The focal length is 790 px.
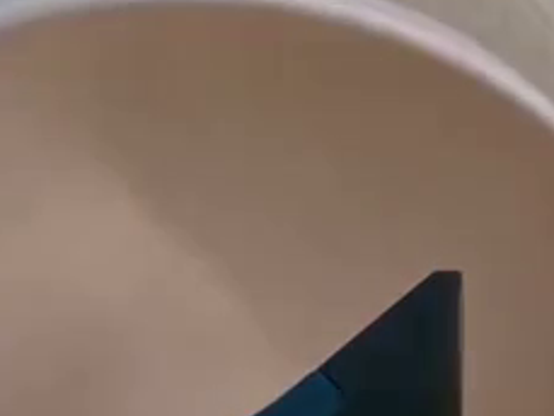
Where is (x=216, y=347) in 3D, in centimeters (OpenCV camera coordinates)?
(-1.3, 3.3, 20.0)

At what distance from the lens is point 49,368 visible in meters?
0.18

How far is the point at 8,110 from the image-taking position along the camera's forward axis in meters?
0.15

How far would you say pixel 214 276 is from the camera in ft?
0.64

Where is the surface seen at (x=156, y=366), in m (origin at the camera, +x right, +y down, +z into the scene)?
(-0.026, 0.036, 0.195)

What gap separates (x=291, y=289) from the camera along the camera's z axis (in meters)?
0.20

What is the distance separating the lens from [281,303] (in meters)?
0.20

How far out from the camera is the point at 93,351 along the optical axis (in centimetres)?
18.8

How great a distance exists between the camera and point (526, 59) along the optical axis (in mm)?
174

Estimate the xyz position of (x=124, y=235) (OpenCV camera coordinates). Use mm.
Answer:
(-31, 6, 183)

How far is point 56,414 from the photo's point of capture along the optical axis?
186mm

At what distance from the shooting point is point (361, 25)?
0.10 metres
